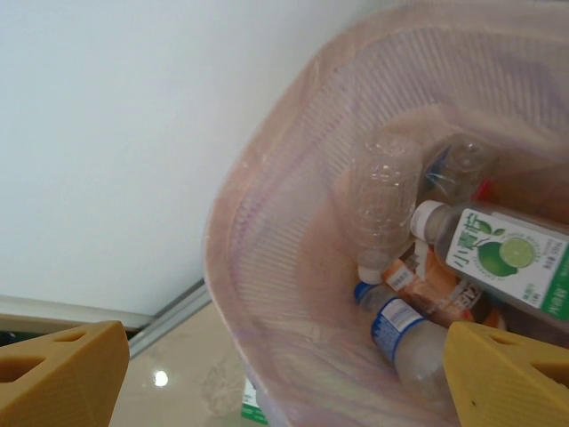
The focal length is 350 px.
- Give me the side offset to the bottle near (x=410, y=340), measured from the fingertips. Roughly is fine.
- 10 cm to the right
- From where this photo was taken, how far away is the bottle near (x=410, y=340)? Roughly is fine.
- 29 cm
